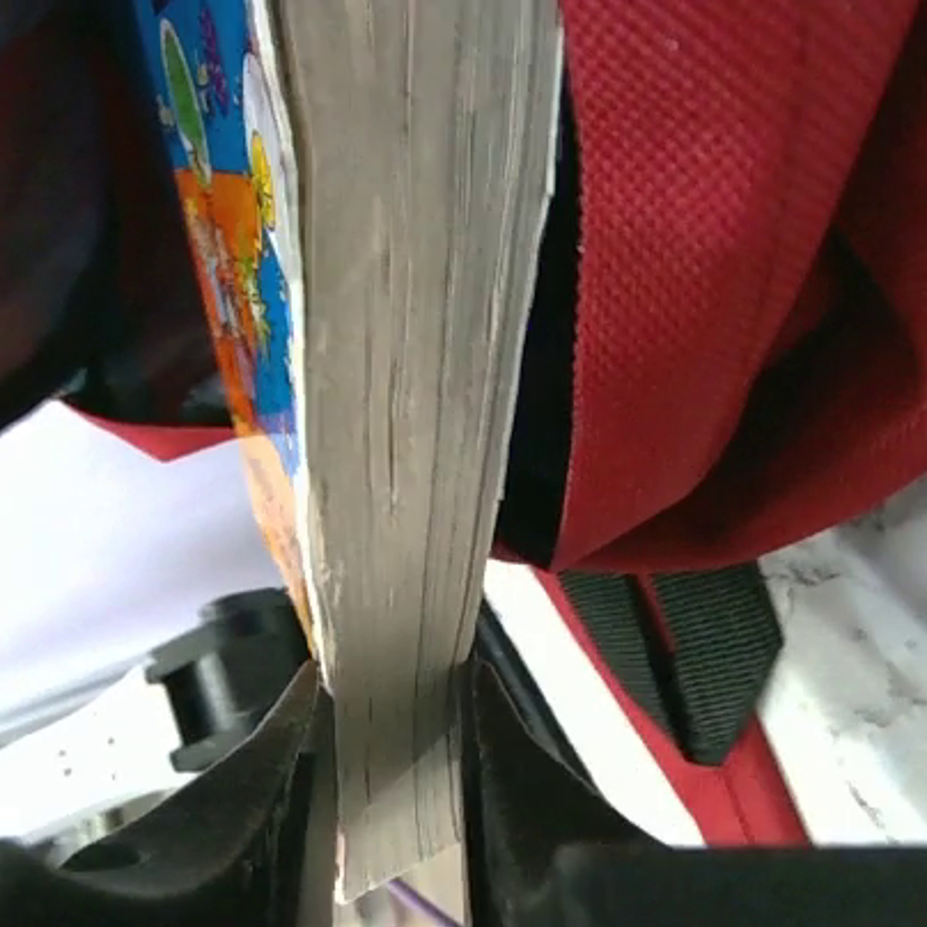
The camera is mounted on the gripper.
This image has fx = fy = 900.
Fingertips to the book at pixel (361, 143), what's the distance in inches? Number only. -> 4
